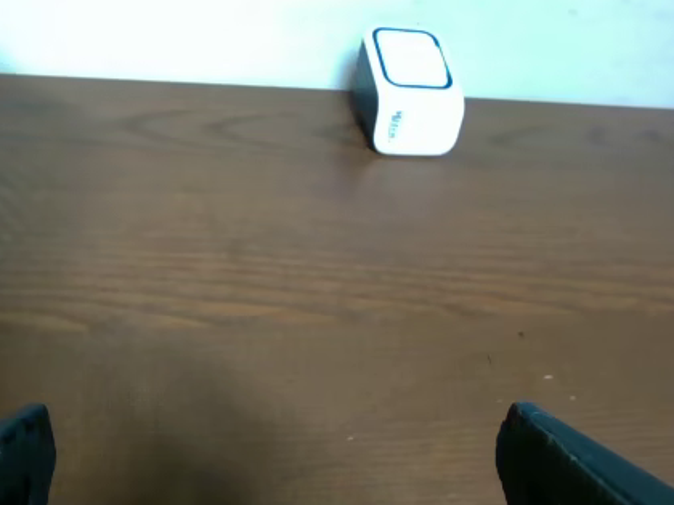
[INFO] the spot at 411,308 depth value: 37.6 centimeters.
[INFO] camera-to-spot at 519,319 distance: 39.0 centimeters.
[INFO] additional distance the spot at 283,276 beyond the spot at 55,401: 10.7 centimeters.
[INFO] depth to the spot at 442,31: 59.9 centimeters.
